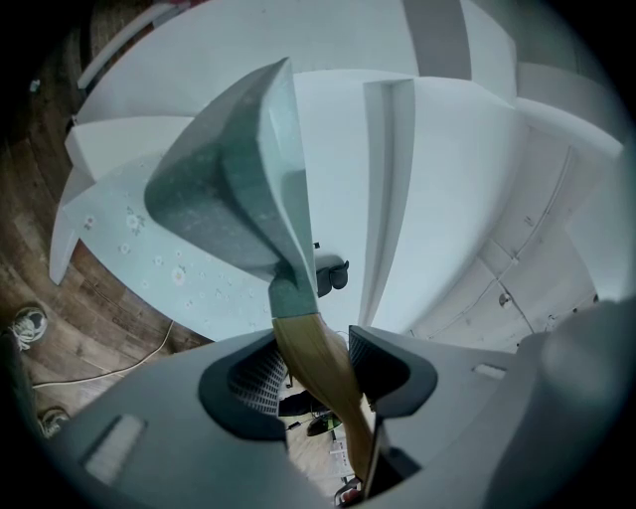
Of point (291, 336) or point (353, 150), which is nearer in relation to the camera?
point (291, 336)

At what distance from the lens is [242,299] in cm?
28.7

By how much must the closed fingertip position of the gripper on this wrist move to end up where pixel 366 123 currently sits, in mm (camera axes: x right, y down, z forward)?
(228, -679, 445)

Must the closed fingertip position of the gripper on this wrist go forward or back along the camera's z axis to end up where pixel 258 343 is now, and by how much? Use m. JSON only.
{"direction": "back", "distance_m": 0.029}

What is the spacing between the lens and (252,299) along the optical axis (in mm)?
328

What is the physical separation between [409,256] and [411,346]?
1.253 meters

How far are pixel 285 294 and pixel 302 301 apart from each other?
12mm

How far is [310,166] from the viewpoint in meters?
0.663

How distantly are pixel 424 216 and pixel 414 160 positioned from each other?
402 millimetres

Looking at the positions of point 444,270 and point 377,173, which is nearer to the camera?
point 377,173

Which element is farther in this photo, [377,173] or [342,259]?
[342,259]

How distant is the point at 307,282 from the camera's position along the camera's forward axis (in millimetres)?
96

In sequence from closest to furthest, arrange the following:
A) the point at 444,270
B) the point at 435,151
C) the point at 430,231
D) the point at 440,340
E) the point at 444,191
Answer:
the point at 435,151, the point at 444,191, the point at 430,231, the point at 444,270, the point at 440,340

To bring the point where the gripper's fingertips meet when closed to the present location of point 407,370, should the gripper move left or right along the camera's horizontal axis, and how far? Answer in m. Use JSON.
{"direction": "right", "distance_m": 0.032}

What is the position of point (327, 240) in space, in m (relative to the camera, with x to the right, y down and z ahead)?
(0.075, -0.105, 1.008)

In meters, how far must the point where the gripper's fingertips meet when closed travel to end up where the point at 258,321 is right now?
0.276

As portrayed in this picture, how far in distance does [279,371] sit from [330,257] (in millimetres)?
1052

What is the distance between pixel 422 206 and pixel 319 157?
0.660m

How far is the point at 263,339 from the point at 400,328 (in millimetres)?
4305

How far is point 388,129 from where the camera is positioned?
582mm

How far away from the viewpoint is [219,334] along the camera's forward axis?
0.188 m

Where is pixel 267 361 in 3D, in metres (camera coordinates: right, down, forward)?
(-0.030, 0.067, 0.080)

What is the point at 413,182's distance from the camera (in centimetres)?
64.7

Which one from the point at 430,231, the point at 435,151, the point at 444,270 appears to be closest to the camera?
the point at 435,151

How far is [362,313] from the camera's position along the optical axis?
85.75 inches

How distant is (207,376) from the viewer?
0.045 metres

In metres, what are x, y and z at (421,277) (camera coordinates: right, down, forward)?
(1.162, 0.246, 1.446)
